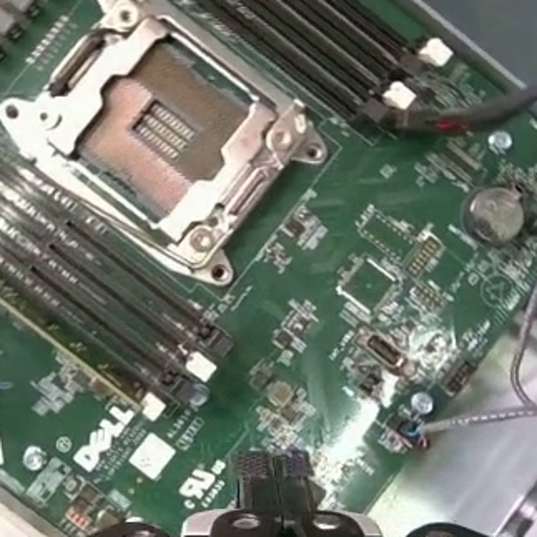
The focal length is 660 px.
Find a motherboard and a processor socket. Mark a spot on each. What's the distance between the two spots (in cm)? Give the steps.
Motherboard: pixel (83, 223), depth ≈ 23.2 cm
Processor socket: pixel (153, 123), depth ≈ 23.6 cm
Difference across the image ≈ 4.4 cm
Depth difference = 23.6 - 23.2 = 0.4 cm
Total distance = √(difference across the image² + depth difference²) = √(4.4² + 0.4²) = 4.4 cm
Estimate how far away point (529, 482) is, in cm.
25.0
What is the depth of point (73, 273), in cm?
23.1
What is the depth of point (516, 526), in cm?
24.7
